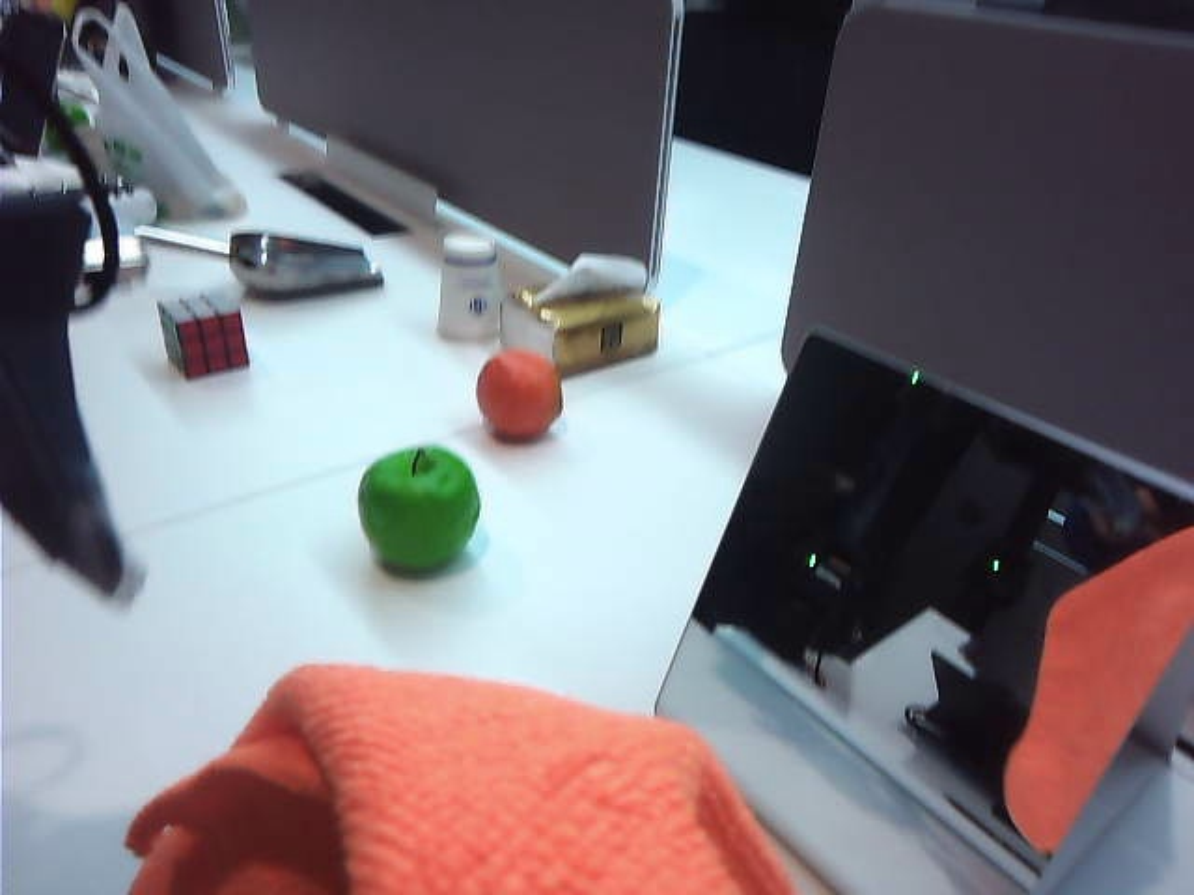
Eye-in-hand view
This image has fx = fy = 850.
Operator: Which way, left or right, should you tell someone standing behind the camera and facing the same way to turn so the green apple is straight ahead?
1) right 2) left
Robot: 2
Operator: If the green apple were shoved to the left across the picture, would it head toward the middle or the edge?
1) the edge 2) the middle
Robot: 1
